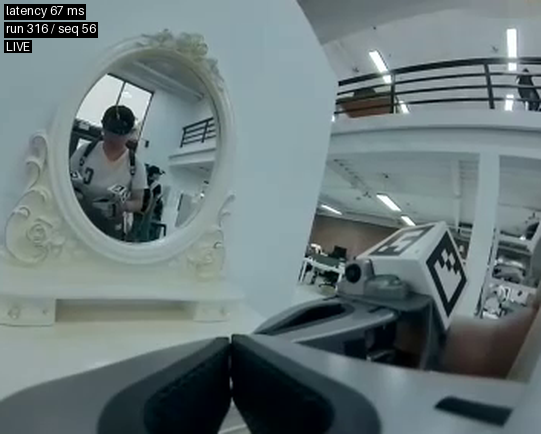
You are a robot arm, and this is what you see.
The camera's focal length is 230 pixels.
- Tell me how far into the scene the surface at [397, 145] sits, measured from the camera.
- Approximately 2.670 m
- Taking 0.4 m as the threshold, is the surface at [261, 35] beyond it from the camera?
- Yes
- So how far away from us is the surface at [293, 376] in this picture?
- Approximately 0.069 m
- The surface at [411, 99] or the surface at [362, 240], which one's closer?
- The surface at [411, 99]
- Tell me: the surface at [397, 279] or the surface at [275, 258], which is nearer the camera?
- The surface at [397, 279]
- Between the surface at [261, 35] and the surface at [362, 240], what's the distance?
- Approximately 4.849 m
